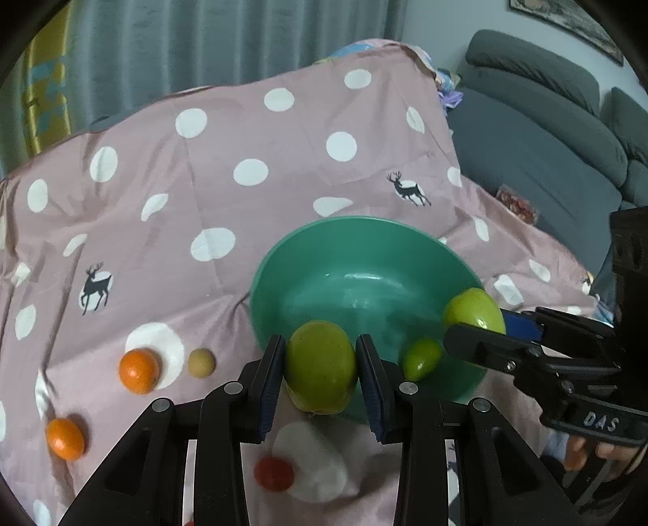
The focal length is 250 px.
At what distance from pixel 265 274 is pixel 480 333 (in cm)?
16.2

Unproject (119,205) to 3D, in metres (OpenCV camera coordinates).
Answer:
(-0.404, -0.141, 0.361)

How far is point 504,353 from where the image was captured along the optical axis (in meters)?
0.088

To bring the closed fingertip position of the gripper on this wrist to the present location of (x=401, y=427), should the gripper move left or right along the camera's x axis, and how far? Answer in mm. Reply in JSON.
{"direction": "right", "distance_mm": 25}

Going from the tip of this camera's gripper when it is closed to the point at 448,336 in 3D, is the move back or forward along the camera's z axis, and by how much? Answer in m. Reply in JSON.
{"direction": "back", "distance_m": 0.019}

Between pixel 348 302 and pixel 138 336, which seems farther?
pixel 348 302

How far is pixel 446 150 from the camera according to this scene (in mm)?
518

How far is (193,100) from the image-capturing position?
37.7cm

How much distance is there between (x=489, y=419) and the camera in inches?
2.17

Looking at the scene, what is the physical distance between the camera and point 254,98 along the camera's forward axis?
433 millimetres

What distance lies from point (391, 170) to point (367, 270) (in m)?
0.324

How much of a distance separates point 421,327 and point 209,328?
0.223 metres

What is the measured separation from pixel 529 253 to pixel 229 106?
0.756 m

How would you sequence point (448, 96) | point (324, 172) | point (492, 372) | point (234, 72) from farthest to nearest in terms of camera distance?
point (234, 72) → point (448, 96) → point (324, 172) → point (492, 372)

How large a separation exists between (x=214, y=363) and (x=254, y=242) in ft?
0.597

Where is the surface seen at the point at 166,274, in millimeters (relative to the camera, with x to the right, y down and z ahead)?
(-203, -3, 282)

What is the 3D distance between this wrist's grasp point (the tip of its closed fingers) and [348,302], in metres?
0.143

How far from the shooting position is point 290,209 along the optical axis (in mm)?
393

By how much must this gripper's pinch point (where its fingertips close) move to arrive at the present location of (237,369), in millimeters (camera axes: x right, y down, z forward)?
(-74, 47, 70)

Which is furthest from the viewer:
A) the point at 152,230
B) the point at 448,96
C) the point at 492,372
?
the point at 448,96

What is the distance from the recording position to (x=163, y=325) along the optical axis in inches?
8.01

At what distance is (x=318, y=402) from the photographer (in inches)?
3.75

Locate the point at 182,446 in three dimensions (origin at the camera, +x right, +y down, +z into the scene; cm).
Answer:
(-4.6, 5.6, 5.8)

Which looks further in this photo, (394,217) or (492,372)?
(394,217)

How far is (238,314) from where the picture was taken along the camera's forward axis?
22.4cm

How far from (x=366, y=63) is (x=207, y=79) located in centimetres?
59.2
